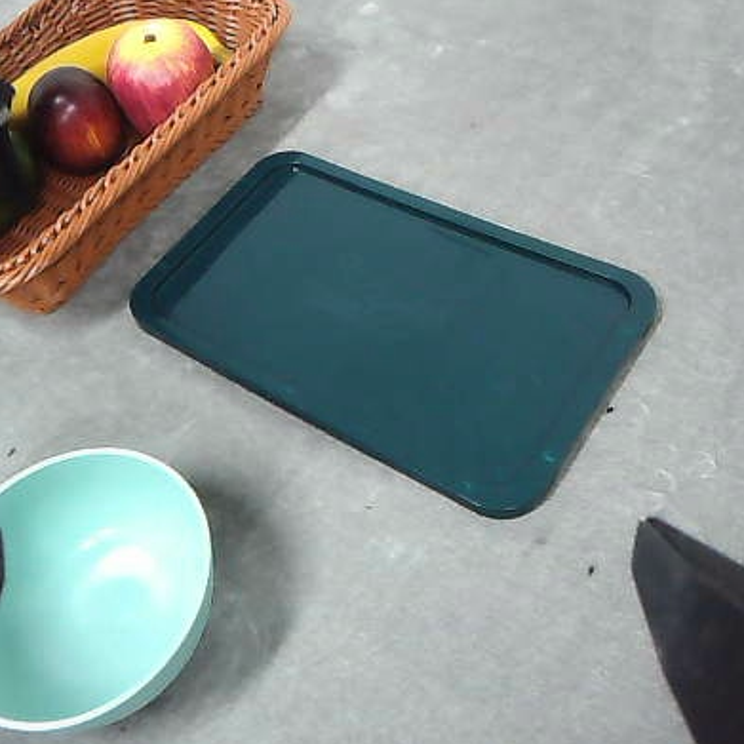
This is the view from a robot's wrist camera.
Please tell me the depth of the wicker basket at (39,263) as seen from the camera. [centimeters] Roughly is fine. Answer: Maybe 46 cm.
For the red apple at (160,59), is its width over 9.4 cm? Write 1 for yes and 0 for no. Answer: 0
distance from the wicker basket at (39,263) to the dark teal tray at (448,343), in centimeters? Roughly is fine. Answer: Around 22 cm.
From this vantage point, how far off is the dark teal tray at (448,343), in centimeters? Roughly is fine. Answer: 46 cm from the camera.
